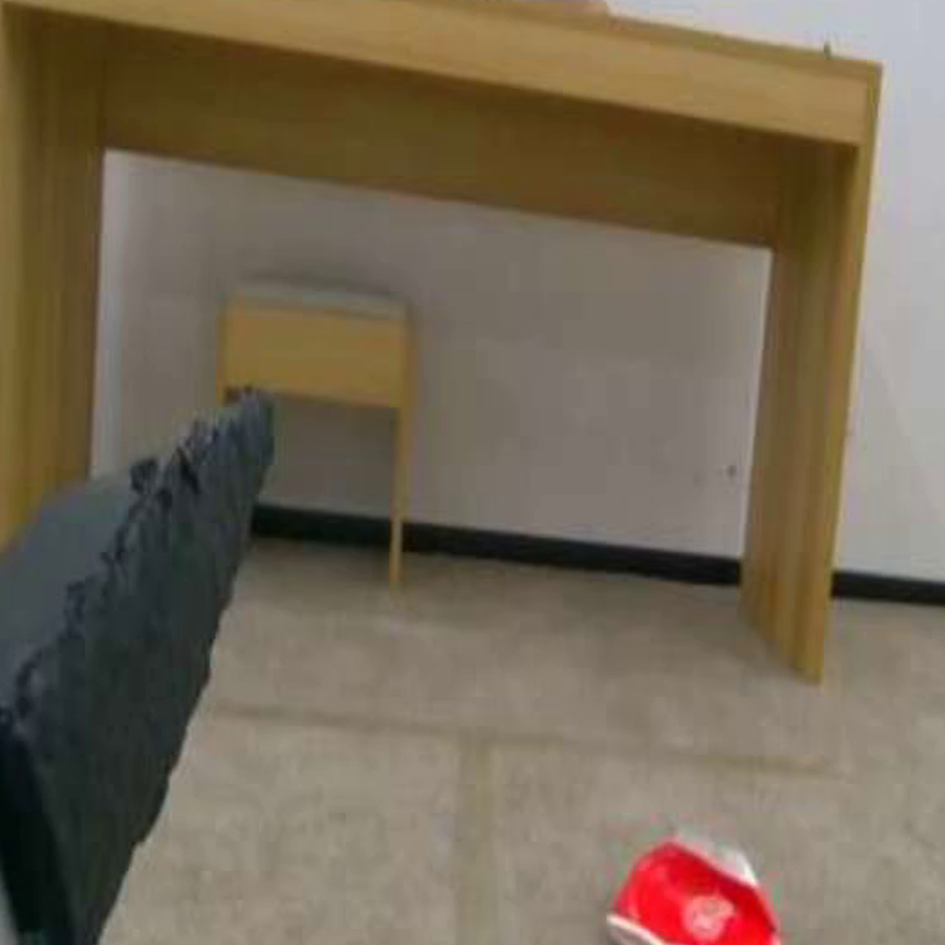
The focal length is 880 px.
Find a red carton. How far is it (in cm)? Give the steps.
Location: (696, 916)
Edges: (624, 885), (782, 938)
Span in the image = sqrt((782 - 624)**2 + (938 - 885)**2) = 167 px
True span ~ 14.9 cm
Distance from the camera = focal length * true span / span in the image = 880 * 14.9 / 167 = 78.5 cm
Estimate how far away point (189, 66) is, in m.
1.631
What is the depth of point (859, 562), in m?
1.946
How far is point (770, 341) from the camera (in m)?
1.744
